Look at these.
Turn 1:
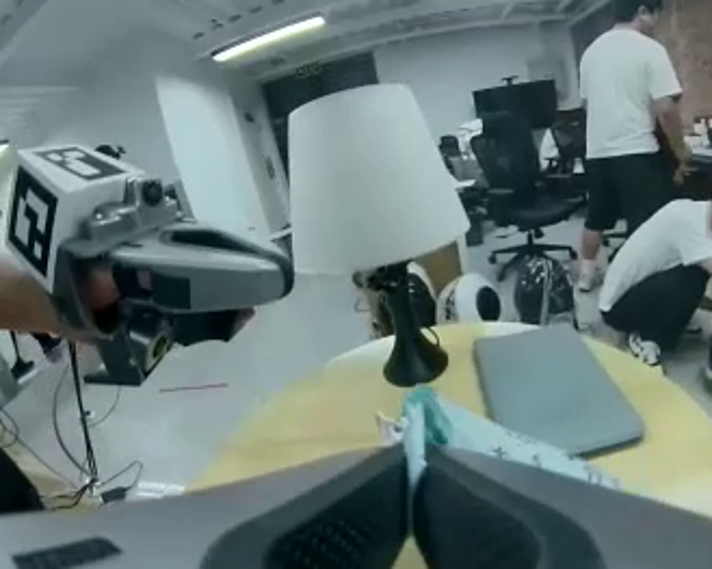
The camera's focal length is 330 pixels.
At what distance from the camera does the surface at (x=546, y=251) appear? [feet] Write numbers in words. eight feet
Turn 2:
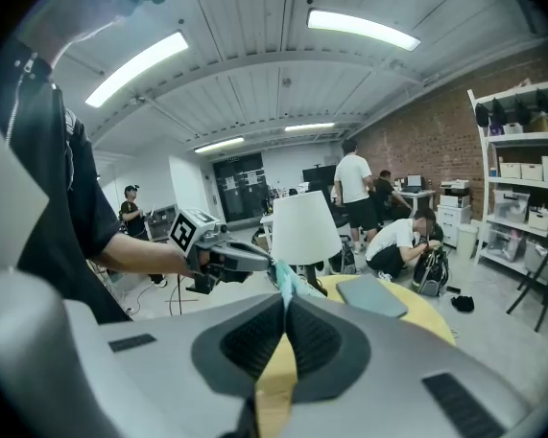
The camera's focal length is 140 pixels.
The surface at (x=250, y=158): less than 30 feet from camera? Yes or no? yes
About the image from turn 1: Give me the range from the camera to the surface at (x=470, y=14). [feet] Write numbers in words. twelve feet
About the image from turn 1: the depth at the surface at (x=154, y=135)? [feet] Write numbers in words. nine feet
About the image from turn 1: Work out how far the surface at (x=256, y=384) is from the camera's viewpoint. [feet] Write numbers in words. six feet
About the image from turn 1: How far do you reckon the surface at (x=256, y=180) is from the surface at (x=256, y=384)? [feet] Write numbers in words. eleven feet
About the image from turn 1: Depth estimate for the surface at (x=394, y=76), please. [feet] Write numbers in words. fourteen feet
